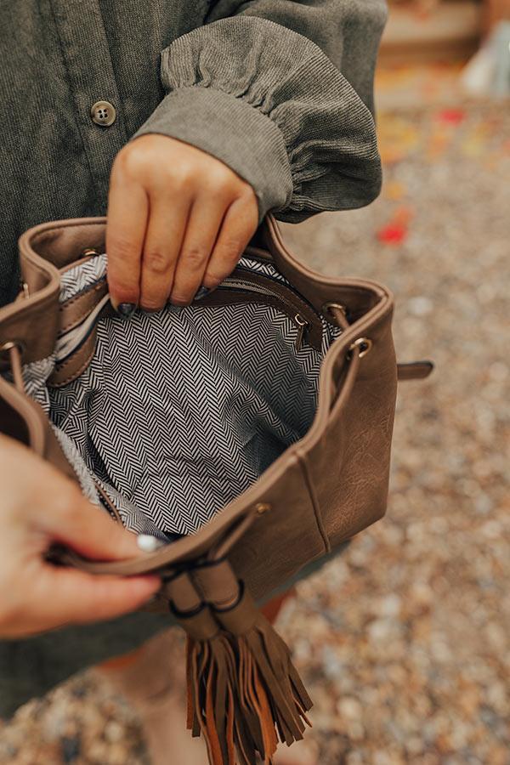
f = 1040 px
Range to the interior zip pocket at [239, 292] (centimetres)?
64.1 centimetres.
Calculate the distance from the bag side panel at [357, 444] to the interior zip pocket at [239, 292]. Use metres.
0.119 metres.
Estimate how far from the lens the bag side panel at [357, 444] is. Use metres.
0.614 metres.
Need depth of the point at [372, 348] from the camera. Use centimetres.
57.1 centimetres.
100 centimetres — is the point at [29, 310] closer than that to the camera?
Yes.
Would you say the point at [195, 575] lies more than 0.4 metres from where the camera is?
Yes.
